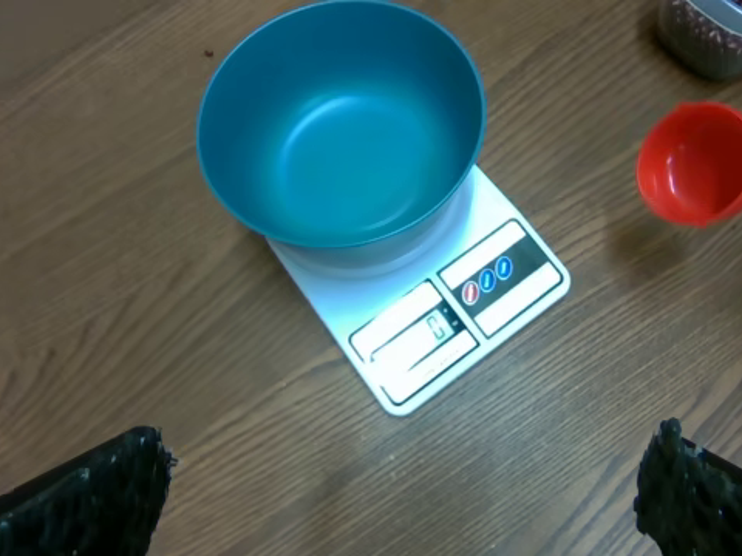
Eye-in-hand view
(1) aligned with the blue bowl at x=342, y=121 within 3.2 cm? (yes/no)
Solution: No
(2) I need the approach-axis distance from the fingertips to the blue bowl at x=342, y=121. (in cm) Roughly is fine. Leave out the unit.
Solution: 30
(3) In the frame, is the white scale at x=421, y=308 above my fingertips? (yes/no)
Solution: Yes
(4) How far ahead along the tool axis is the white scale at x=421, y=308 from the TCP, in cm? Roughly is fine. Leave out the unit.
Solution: 22
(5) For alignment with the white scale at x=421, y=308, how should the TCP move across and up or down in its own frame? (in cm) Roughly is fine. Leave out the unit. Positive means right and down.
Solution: [1, 9]
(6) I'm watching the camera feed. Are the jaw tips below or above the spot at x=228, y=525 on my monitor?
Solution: Above
